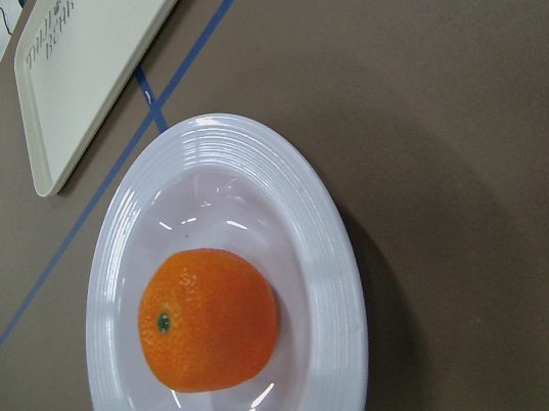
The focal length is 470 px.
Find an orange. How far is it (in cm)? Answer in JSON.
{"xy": [207, 311], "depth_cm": 21.2}
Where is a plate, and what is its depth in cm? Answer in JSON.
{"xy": [221, 183], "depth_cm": 26.3}
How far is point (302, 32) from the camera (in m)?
0.269
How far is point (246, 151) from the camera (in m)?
0.238
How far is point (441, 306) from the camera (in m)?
0.190
